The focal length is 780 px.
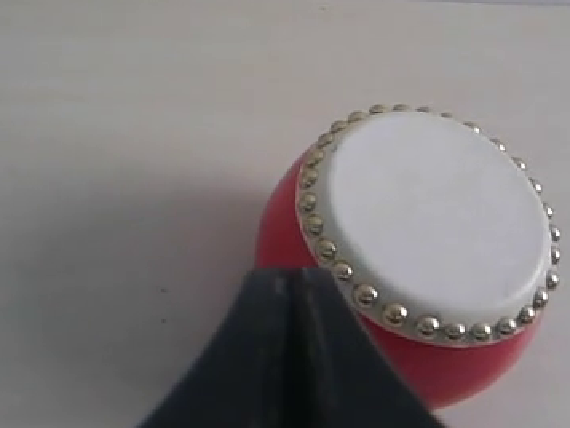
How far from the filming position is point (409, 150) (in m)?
0.371

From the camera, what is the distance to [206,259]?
44.0 centimetres

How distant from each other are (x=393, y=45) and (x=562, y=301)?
0.216m

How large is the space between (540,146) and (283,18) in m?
0.204

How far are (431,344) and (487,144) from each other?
0.359 feet

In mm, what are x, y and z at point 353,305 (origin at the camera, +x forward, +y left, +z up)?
(334, -29, -38)

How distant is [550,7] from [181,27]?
316mm

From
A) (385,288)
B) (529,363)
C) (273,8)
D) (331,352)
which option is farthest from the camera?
(273,8)

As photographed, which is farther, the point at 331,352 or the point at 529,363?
the point at 529,363

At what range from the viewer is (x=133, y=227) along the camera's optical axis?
1.447 ft

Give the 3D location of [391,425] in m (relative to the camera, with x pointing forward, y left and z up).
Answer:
(0.079, -0.010, -0.020)

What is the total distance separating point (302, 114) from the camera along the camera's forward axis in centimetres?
51.5

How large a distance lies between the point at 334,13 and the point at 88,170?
0.761 ft

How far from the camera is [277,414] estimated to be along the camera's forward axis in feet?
0.273

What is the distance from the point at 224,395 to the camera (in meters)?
0.084

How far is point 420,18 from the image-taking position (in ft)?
1.961

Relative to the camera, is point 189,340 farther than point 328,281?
Yes

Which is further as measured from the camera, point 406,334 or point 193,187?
point 193,187

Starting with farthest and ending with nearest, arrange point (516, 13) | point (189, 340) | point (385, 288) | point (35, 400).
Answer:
point (516, 13), point (189, 340), point (35, 400), point (385, 288)

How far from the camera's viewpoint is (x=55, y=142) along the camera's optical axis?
1.508 feet

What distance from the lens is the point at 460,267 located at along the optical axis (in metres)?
0.340

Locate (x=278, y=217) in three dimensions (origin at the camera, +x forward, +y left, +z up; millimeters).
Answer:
(369, 3, -2)
